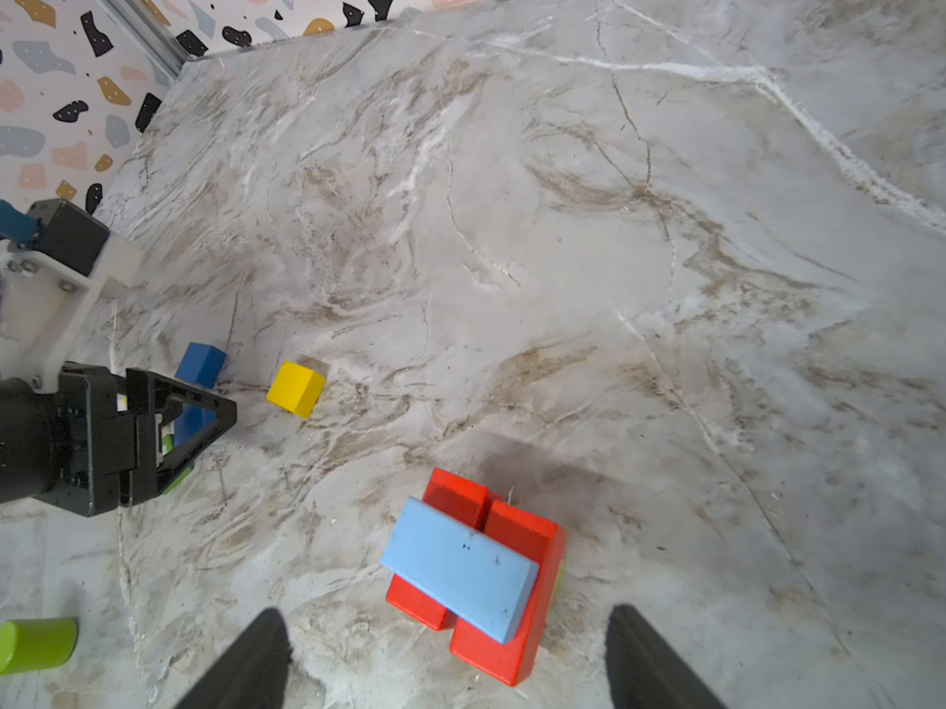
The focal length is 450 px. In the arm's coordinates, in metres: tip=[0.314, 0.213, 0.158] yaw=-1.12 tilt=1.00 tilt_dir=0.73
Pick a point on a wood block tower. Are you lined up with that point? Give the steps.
Wood block tower: pixel (476, 573)
Where the gripper would land if it went straight down: (563, 626)
Offset right in the image: about -0.020 m
Offset up in the image: about 0.018 m
Image right, in the arm's axes = (cos(yaw), sin(yaw)) = (cos(-1.12), sin(-1.12)) = (0.436, -0.900)
Image up, in the arm's axes = (-sin(yaw), cos(yaw)) = (0.900, 0.436)
Move = offset right * image right + offset up * image up = -0.020 * (0.436, -0.900) + 0.018 * (0.900, 0.436) = (0.007, 0.026) m
New position = tip + move = (0.314, 0.213) + (0.007, 0.026) = (0.321, 0.239) m
Length of the move = sqrt(0.007^2 + 0.026^2) = 0.027 m
Lined up (within 0.02 m)? 0.027 >= 0.02, so no
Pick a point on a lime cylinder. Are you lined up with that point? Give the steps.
Lime cylinder: pixel (31, 646)
Where the gripper would land if it went straight down: (563, 626)
Offset right in the image: about -0.343 m
Offset up in the image: about -0.009 m
Image right, in the arm's axes = (cos(yaw), sin(yaw)) = (cos(-1.12), sin(-1.12)) = (0.436, -0.900)
Image up, in the arm's axes = (-sin(yaw), cos(yaw)) = (0.900, 0.436)
Move = offset right * image right + offset up * image up = -0.343 * (0.436, -0.900) + (-0.009) * (0.900, 0.436) = (-0.158, 0.305) m
New position = tip + move = (0.314, 0.213) + (-0.158, 0.305) = (0.156, 0.518) m
Length of the move = sqrt((-0.158)^2 + 0.305^2) = 0.343 m
Lined up (within 0.02 m)? 0.343 >= 0.02, so no
